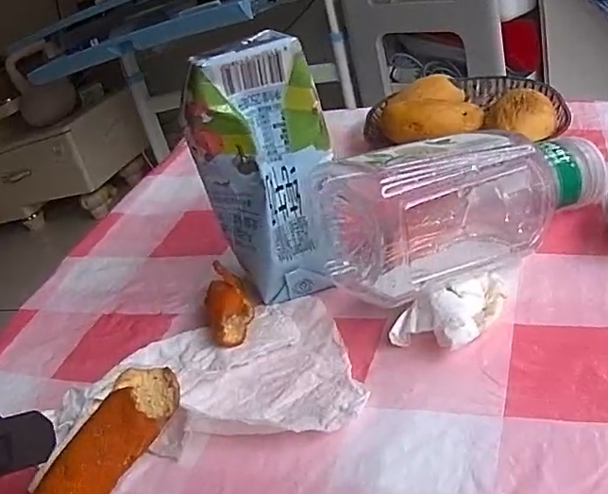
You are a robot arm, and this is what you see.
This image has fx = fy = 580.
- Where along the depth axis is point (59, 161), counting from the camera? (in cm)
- about 152.0 centimetres
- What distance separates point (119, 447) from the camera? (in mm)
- about 202 millimetres
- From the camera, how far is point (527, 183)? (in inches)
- about 9.5 inches
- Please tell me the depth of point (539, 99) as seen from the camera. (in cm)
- about 36.4 centimetres
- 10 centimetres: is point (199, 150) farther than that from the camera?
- yes
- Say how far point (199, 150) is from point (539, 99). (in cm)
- about 23.4 centimetres
